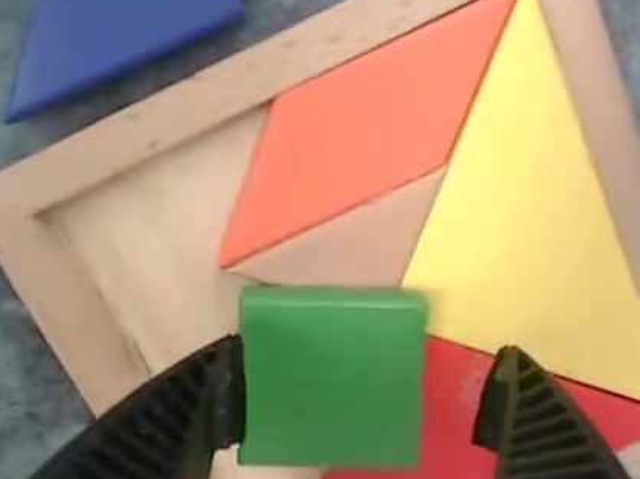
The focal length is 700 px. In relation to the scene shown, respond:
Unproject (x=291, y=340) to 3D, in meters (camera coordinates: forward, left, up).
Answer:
(0.144, 0.006, -0.021)

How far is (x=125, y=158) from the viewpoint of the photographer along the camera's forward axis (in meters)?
0.141

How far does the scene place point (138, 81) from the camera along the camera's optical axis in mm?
140

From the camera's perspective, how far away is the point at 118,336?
0.147 meters

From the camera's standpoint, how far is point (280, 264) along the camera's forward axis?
147 millimetres

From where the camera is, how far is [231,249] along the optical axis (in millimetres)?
146

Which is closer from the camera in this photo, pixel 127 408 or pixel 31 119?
pixel 127 408

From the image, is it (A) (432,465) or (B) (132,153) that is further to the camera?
(A) (432,465)

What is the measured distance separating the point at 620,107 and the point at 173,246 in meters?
0.098

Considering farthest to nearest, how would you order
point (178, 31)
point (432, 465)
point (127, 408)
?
point (432, 465) > point (178, 31) > point (127, 408)

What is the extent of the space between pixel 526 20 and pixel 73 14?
0.088 meters

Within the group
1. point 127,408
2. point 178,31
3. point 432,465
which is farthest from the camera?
point 432,465

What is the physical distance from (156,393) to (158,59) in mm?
67

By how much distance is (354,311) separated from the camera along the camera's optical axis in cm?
14.3

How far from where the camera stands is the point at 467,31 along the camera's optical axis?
5.47 inches

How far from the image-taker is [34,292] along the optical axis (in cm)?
14.4

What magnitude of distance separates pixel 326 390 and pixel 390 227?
0.121 feet

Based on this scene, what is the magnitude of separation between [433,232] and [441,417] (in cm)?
4.5

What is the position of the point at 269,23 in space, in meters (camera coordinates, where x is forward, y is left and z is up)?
(0.139, 0.010, 0.043)

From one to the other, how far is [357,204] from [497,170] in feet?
0.098

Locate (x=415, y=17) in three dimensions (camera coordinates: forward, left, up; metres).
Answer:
(0.137, -0.018, 0.043)

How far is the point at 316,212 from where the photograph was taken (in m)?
0.145
